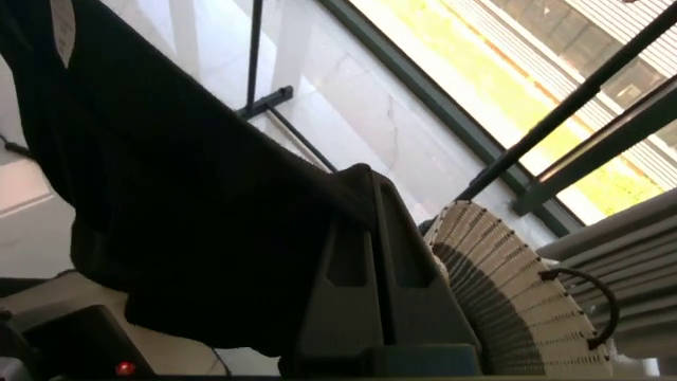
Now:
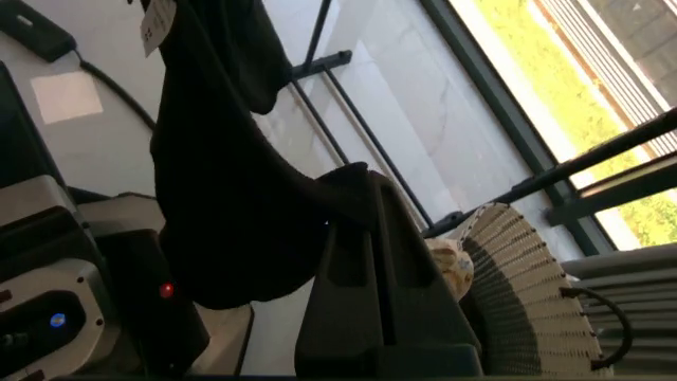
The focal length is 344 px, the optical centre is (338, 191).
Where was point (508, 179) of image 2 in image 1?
[468, 178]
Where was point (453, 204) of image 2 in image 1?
[426, 215]
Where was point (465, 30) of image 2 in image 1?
[397, 48]
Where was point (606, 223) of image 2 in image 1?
[569, 203]
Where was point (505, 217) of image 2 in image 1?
[469, 214]
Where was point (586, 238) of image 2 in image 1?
[555, 221]
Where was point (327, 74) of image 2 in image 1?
[272, 112]
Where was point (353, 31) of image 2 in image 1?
[293, 68]
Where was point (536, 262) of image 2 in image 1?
[510, 252]
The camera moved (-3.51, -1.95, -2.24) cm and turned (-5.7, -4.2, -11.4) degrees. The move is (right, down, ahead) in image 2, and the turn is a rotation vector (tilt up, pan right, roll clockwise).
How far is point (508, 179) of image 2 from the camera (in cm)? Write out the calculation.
In image 1: (468, 178)
Lens distortion: small
Without the rotation = (468, 178) rotated by (5.7, 4.2, 11.4) degrees = (502, 172)
Parallax in y = 172 − 179 = -7 px, too small to triangulate
Estimated depth ≈ 135.0 cm
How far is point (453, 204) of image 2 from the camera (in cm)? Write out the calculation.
In image 1: (426, 215)
Lens distortion: small
Without the rotation = (426, 215) rotated by (5.7, 4.2, 11.4) degrees = (450, 201)
Parallax in x = 450 − 453 = -3 px, too small to triangulate
Estimated depth ≈ 122.8 cm
